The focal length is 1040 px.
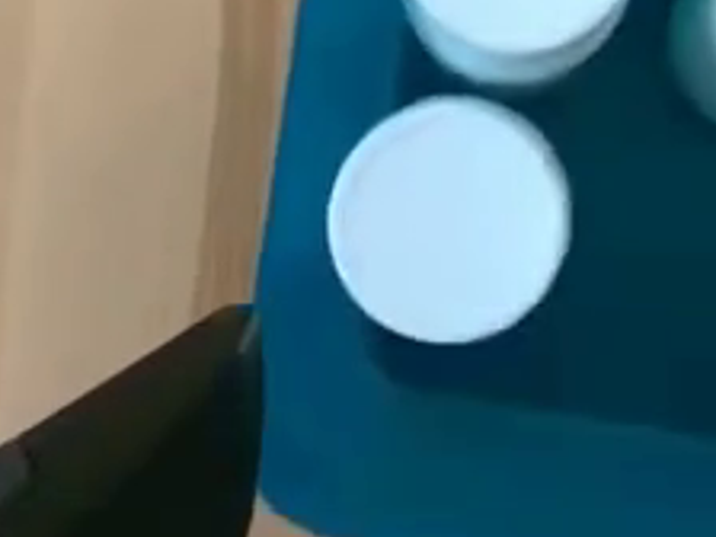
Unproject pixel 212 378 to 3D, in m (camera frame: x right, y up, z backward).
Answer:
(-0.012, -0.009, -0.089)

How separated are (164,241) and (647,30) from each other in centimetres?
12.7

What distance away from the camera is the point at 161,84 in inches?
10.01

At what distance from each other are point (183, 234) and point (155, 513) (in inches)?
7.24

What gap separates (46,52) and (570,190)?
0.133m

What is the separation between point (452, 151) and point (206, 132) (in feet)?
0.398

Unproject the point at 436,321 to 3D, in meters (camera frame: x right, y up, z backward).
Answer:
(0.011, -0.007, -0.147)

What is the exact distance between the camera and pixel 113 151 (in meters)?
0.258

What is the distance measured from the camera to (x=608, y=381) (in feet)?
0.796

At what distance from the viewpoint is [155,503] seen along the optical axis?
77mm

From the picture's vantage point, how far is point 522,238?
0.145 metres

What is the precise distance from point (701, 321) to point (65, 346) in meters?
0.155

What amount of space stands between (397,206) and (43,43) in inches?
5.80

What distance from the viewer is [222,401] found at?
0.298 ft

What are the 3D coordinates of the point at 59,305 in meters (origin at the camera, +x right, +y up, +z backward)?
(-0.074, -0.009, -0.264)

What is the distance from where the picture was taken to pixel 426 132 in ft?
0.474

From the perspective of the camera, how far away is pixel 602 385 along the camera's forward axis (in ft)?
0.797

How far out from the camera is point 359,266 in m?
0.147
